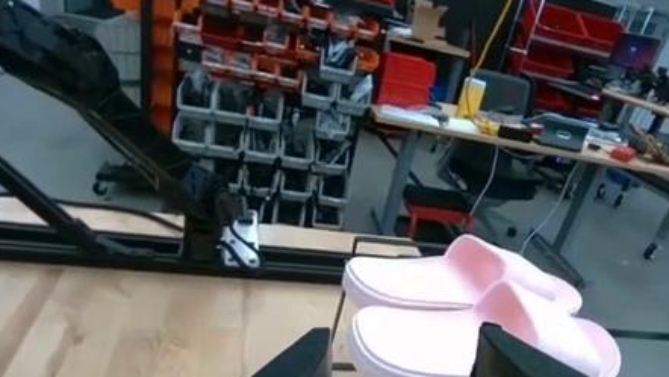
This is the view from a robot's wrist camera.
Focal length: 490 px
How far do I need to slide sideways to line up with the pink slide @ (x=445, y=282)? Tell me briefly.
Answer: The left/right gap between the gripper fingers and the pink slide @ (x=445, y=282) measures 0.076 meters right.
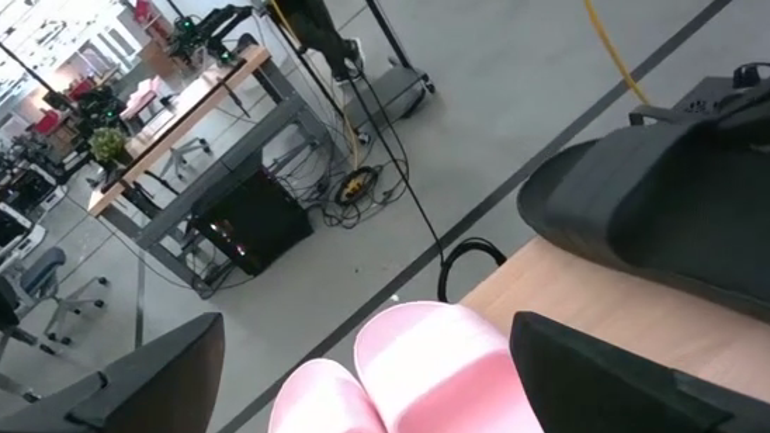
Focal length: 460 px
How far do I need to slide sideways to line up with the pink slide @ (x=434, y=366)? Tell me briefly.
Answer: The left/right gap between the gripper fingers and the pink slide @ (x=434, y=366) measures 0.052 meters right.
